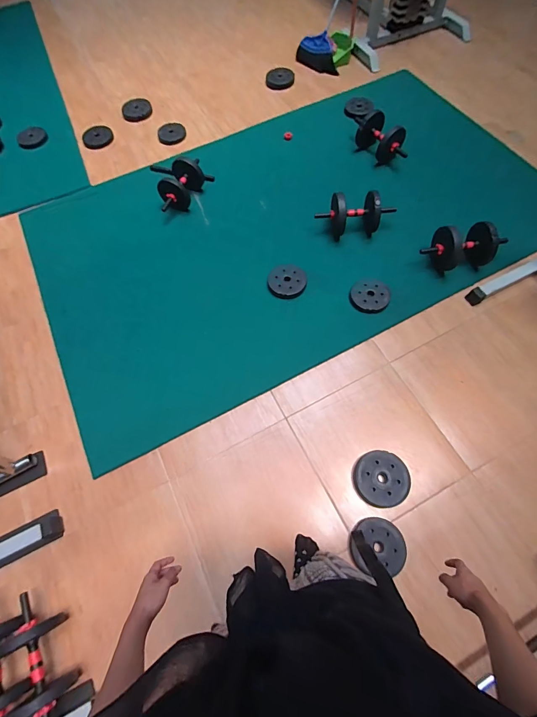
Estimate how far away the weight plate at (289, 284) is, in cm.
152.3
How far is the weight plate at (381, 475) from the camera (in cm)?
117.3
